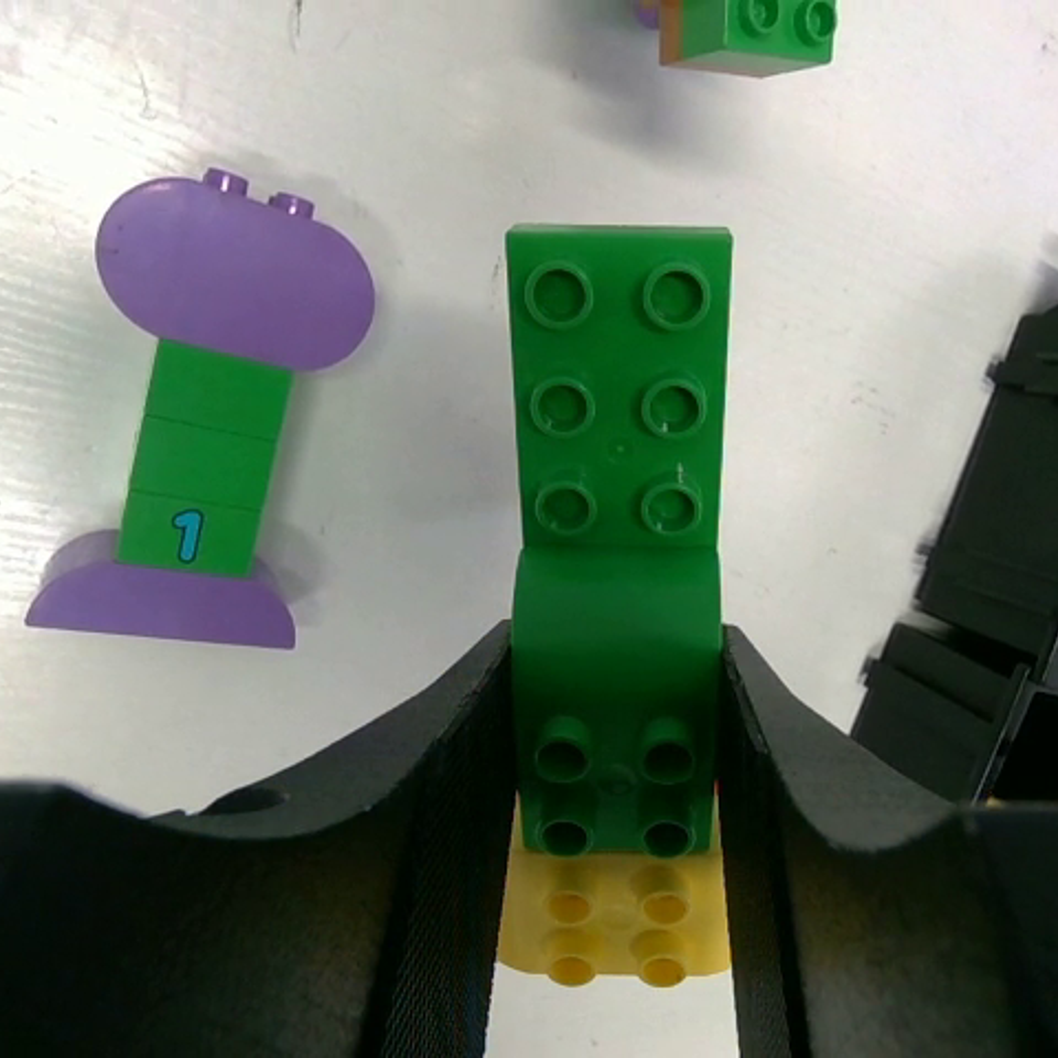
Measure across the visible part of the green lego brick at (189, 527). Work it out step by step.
Real size ≈ 1.8 cm
Edges: (184, 568), (193, 501)
Size in pixels = √((193 − 184)² + (568 − 501)²) = 68 px
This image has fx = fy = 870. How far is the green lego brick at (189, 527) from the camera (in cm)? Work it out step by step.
Depth = focal length × real size ÷ size in pixels = 870 × 1.8 ÷ 68 = 23.0 cm
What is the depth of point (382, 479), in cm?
27.2
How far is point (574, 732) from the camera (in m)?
0.127
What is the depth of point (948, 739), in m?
0.361
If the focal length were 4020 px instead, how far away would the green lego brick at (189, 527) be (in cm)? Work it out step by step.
Depth = focal length × real size ÷ size in pixels = 4020 × 1.8 ÷ 68 = 106.4 cm
